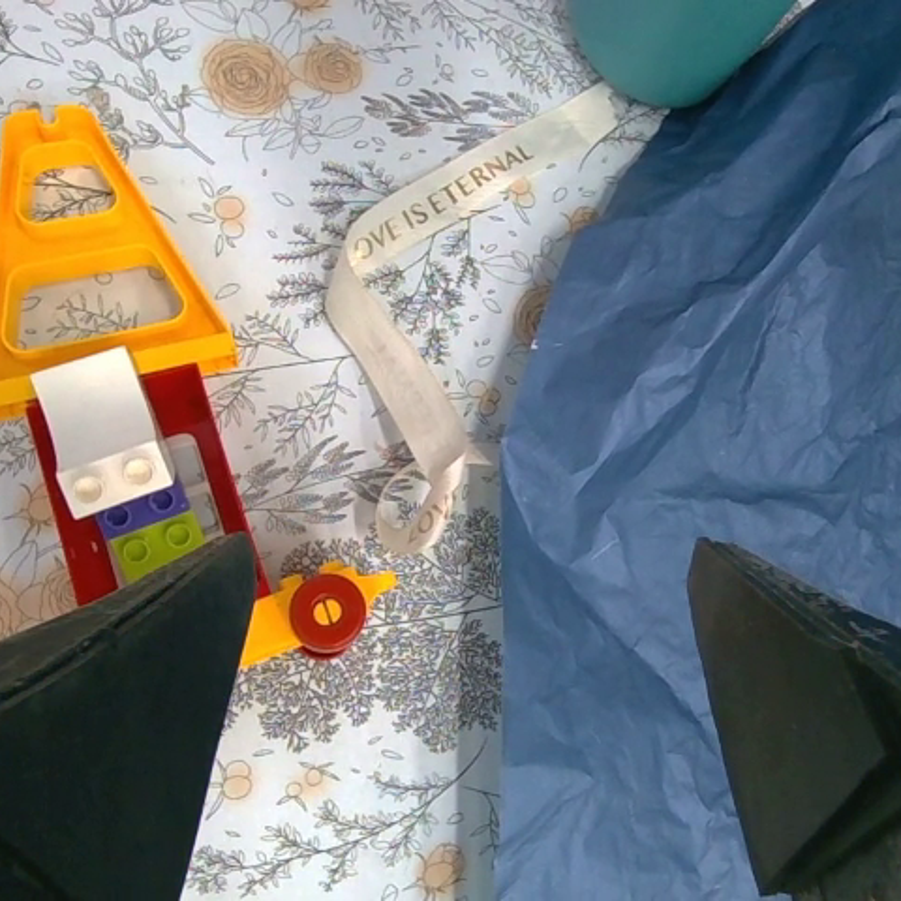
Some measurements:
If the two vertical halves of the frame changed places, would the part of the blue paper at column 834, row 276 be found to the right of the centre line?
A) yes
B) no
Answer: B
Reading the photo left to right like a line of English text, do you come to the blue paper at column 834, row 276 before or after the photo's centre?
A) before
B) after
Answer: B
